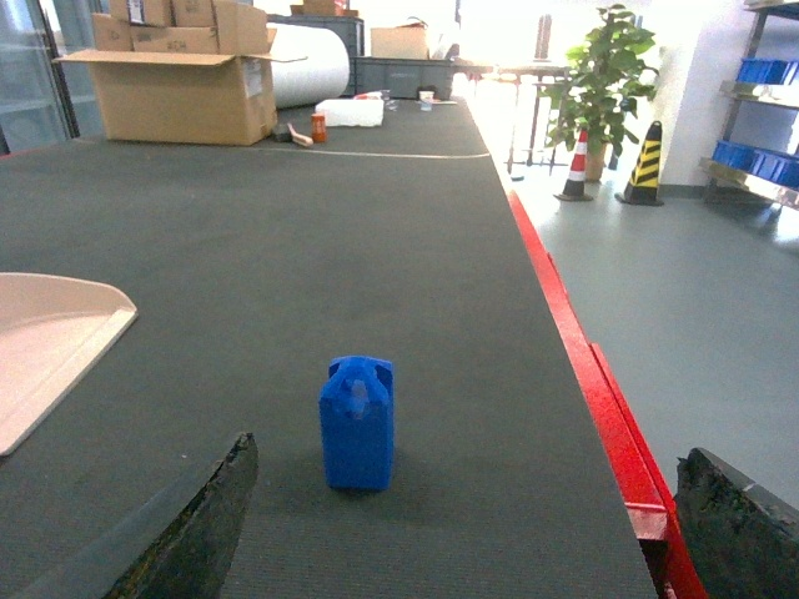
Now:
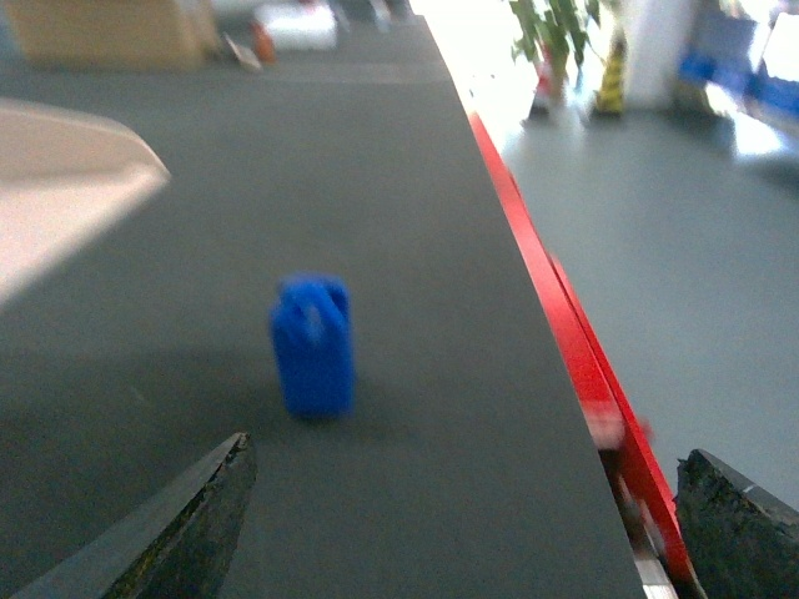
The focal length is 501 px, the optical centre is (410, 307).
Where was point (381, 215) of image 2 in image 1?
[422, 290]
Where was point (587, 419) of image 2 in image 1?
[627, 509]
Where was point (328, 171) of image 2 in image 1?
[373, 246]
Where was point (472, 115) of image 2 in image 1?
[510, 194]
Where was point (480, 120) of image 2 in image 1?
[518, 199]
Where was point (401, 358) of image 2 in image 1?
[440, 437]
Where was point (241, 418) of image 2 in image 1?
[283, 490]
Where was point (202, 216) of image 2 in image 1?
[254, 286]
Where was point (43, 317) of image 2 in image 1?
[103, 378]
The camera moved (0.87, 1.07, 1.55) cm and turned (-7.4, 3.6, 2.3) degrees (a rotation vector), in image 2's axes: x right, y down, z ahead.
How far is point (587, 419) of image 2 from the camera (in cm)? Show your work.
In image 1: (627, 509)
Lens distortion: small
Without the rotation = (627, 509) rotated by (7.4, -3.6, -2.3) degrees = (589, 426)
Disparity in y = 426 - 419 = 7 px, too small to triangulate
Depth by eye ≈ 35.2 cm
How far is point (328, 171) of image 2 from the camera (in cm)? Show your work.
In image 1: (373, 246)
Lens distortion: small
Without the rotation = (373, 246) rotated by (7.4, -3.6, -2.3) degrees = (336, 180)
Disparity in y = 180 - 171 = 9 px, too small to triangulate
Depth by eye ≈ 74.4 cm
